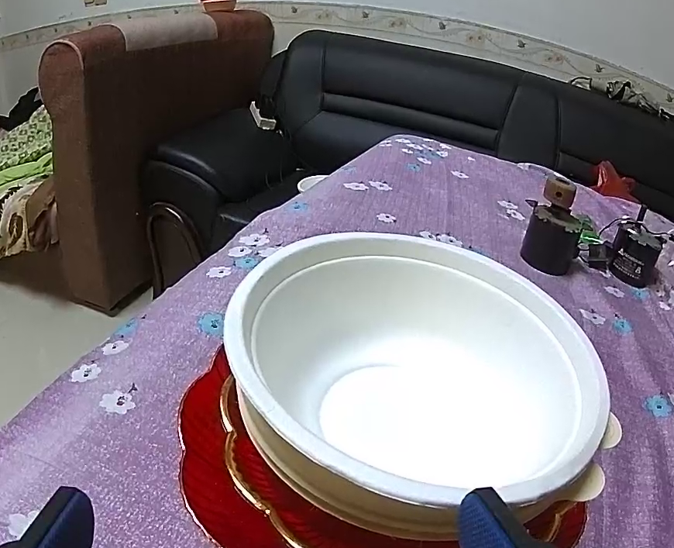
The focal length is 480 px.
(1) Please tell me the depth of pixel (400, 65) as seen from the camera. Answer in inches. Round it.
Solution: about 59 inches
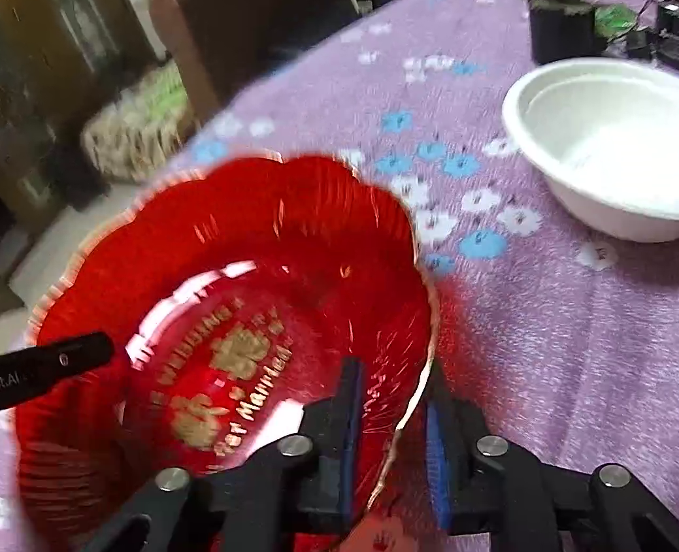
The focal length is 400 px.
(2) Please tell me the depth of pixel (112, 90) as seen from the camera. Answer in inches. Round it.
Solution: about 97 inches
